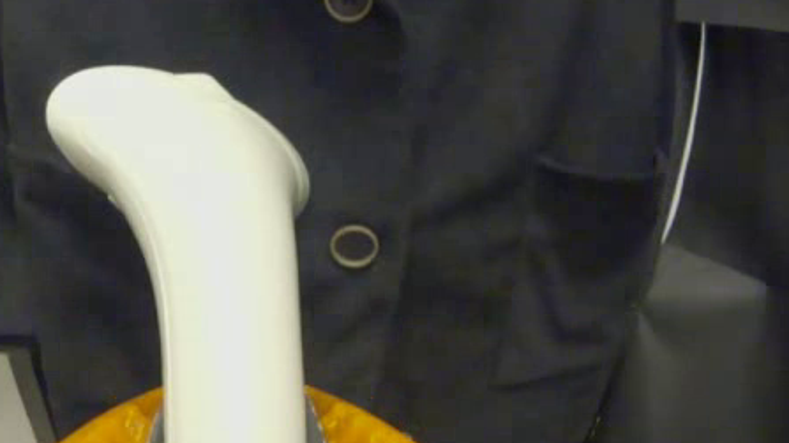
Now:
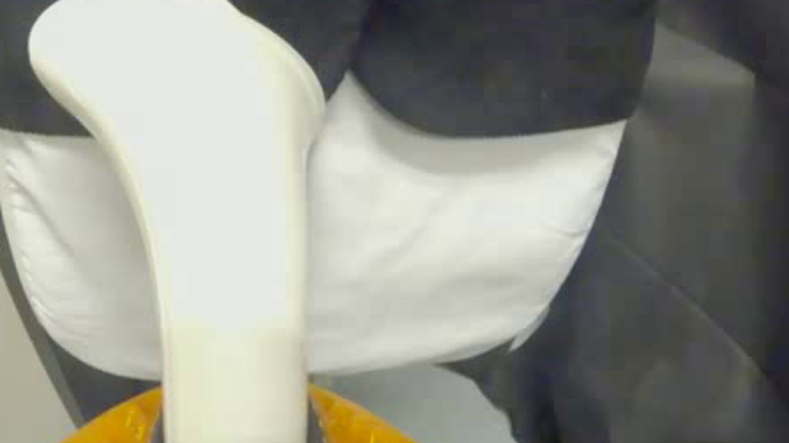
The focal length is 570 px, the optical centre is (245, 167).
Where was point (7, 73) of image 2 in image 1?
out of view
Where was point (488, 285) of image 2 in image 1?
out of view
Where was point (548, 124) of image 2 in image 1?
out of view
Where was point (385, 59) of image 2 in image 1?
out of view
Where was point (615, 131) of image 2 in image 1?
out of view
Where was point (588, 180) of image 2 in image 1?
out of view
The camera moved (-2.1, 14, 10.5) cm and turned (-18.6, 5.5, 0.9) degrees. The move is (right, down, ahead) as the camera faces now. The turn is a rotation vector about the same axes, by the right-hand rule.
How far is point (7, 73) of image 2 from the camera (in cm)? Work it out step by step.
Match in image 1: out of view, so can't triangulate
Depth ≈ 22.3 cm
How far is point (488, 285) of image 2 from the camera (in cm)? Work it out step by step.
Match in image 1: out of view, so can't triangulate
Depth ≈ 30.7 cm
